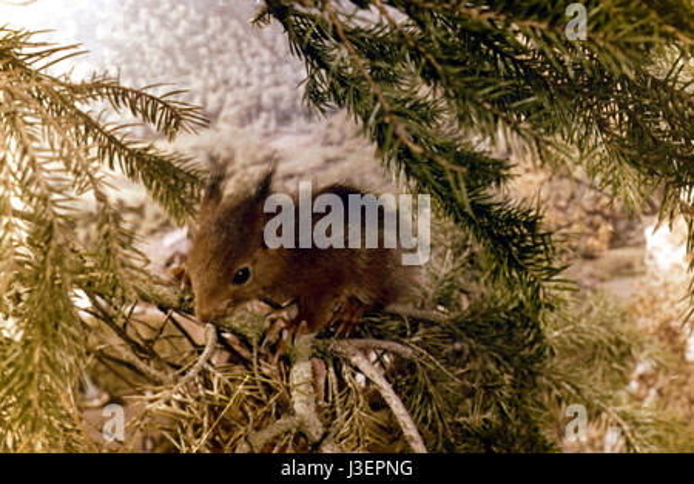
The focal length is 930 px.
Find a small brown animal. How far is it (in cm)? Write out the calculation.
Location: (286, 270)
Edges: (193, 242), (409, 295)
Span in the image = √((409 - 193)² + (295 - 242)²) = 222 px
True span ≈ 16.0 cm
Distance = focal length × true span / span in the image = 930 × 16.0 / 222 = 67.0 cm
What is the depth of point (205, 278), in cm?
63.8
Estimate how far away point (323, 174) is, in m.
0.705
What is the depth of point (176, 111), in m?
0.676
